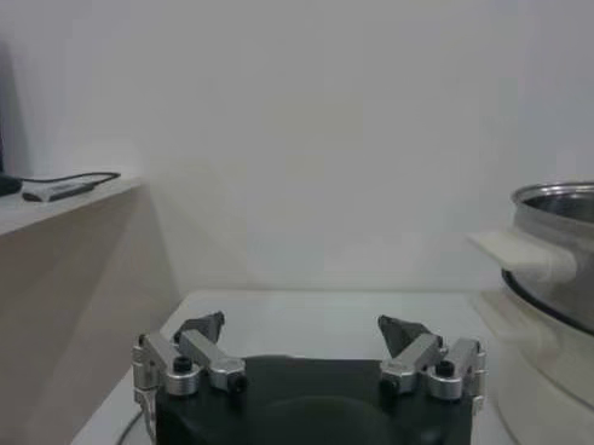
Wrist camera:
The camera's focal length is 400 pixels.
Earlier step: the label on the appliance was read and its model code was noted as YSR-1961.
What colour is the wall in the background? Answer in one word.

White

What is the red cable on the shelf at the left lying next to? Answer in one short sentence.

The cable on the shelf is black, not red, and it lies next to a small slim device.

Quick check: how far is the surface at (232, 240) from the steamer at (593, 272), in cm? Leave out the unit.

53.1

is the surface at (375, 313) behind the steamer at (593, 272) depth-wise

yes

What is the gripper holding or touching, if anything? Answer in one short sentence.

The gripper isn't holding anything.

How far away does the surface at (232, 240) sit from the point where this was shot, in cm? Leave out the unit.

69.6

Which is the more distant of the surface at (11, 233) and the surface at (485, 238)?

surface at (11, 233)

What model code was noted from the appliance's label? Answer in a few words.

YSR-1961

